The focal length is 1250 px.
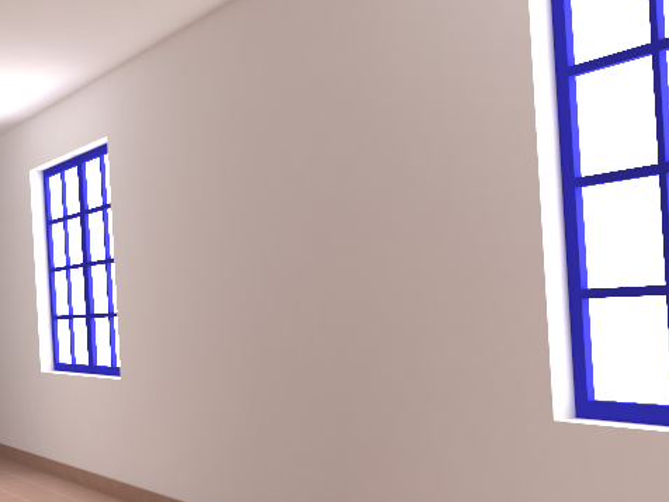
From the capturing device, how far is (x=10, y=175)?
9.30 meters

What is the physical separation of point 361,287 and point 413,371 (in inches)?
18.1

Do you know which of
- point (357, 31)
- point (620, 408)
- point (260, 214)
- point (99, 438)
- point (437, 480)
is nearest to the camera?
point (620, 408)

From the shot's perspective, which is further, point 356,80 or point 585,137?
point 356,80

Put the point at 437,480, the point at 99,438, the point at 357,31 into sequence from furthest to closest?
the point at 99,438
the point at 357,31
the point at 437,480

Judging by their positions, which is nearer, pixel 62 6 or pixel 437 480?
pixel 437 480

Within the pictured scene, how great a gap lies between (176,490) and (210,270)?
1.30m

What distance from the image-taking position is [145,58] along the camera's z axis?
6.72 meters

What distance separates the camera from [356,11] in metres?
4.74

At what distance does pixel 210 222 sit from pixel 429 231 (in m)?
1.92

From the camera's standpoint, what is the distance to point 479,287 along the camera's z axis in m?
4.10

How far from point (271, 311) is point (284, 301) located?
0.14m

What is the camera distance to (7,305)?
9.52 metres

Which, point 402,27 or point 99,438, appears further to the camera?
point 99,438

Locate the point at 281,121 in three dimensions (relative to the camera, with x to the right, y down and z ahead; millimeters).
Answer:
(-225, -549, 5319)

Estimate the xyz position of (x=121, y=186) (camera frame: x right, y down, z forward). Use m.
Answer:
(-1.22, -0.37, 7.13)

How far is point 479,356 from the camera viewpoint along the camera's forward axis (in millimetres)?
4110

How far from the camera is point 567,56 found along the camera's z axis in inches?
150

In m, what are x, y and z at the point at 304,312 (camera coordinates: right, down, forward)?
(-0.13, 0.26, 5.20)

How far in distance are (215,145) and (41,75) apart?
1.76 m

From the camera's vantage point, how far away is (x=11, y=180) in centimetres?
926

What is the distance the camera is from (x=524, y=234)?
388 centimetres

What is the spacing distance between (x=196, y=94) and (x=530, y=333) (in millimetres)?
2784
